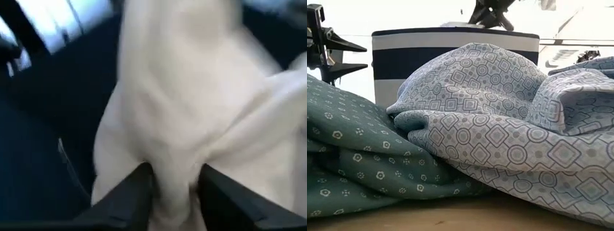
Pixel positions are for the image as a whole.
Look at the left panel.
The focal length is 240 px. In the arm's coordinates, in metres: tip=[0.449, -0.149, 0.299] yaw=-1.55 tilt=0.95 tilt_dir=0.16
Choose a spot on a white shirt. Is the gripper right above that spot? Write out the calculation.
White shirt: at (174, 178)
Spot straight below the gripper: (173, 172)
Gap right in the picture ~ 0.001 m
Gap up in the picture ~ -0.008 m
Picture right, in the arm's axes = (cos(yaw), sin(yaw)) = (cos(-1.55), sin(-1.55)) = (0.021, -1.000)
Picture up, in the arm's axes = (-sin(yaw), cos(yaw)) = (1.000, 0.021)
Move = gap right * picture right + gap up * picture up = 0.001 * (0.021, -1.000) + (-0.008) * (1.000, 0.021) = (-0.008, -0.001) m
Target = tip + move = (0.449, -0.149) + (-0.008, -0.001) = (0.441, -0.150) m
Length of the move = sqrt((-0.008)**2 + (-0.001)**2) = 0.008 m
Lined up (within 0.02 m)? 0.008 < 0.02, so yes
